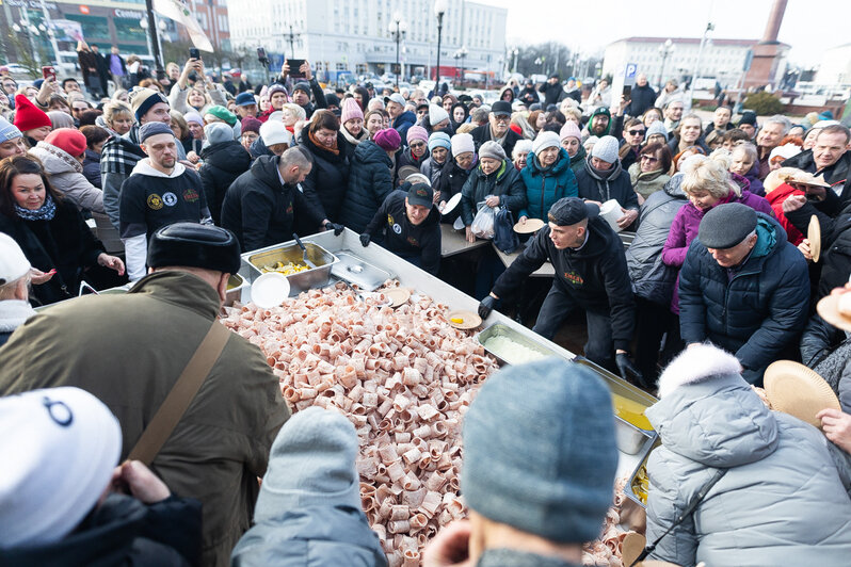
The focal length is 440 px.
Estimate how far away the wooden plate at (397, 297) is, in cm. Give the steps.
Endpoints: (382, 293), (411, 293)
Actual size ≈ 23.0 cm
Size in the image = 411 - 382 = 29 px
Distance from the camera = focal length · actual size / size in the image = 440 · 23.0 / 29 = 349.0 cm
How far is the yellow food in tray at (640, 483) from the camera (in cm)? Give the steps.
Endpoints: (643, 464), (643, 506)
Actual size ≈ 21.3 cm
Size in the image = 506 - 464 = 42 px
Distance from the camera = focal length · actual size / size in the image = 440 · 21.3 / 42 = 223.1 cm
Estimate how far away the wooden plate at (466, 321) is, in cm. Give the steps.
Endpoints: (447, 320), (482, 320)
Actual size ≈ 26.5 cm
Size in the image = 482 - 447 = 35 px
Distance from the camera = focal length · actual size / size in the image = 440 · 26.5 / 35 = 333.1 cm
